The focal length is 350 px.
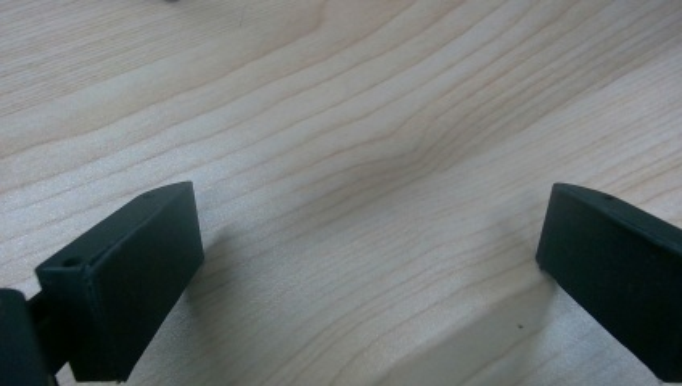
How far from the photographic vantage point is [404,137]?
0.145 metres

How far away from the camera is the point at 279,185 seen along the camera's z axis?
0.451ft

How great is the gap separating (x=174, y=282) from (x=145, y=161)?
3.09 inches

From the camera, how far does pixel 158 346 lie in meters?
0.117

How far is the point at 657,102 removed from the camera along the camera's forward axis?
0.152m

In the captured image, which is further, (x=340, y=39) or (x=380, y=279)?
(x=340, y=39)

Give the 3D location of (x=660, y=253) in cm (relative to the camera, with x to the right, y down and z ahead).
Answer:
(6.0, 1.1, 6.6)

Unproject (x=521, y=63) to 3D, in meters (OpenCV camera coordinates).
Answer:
(0.082, -0.059, 0.157)

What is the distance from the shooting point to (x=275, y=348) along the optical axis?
118 mm

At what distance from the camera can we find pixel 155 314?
2.92 inches

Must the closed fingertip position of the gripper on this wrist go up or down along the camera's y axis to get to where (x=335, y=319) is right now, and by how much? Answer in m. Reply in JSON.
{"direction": "down", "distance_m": 0.036}

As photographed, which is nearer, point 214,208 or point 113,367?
point 113,367

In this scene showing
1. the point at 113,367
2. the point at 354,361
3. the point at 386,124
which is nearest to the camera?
the point at 113,367

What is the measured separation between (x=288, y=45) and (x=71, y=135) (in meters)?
0.099

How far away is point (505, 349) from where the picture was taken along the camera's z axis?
0.118 metres

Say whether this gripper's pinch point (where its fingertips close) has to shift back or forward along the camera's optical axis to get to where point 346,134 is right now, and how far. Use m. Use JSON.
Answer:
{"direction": "forward", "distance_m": 0.032}

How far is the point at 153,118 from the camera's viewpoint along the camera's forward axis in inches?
5.78

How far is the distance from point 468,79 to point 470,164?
0.041 m

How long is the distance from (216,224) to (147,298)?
0.062 meters

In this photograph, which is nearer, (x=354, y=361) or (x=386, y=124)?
(x=354, y=361)

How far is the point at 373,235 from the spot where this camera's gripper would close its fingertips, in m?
0.020

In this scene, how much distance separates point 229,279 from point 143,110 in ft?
0.272

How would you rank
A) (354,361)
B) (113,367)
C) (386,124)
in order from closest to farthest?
(113,367) < (354,361) < (386,124)

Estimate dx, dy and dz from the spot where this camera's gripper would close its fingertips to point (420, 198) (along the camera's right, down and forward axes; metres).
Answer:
(0.021, -0.005, 0.023)

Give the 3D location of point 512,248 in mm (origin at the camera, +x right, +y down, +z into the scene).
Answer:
(64, 21, 130)

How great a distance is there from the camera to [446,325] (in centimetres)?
12.0

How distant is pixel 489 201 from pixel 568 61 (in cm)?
8.1
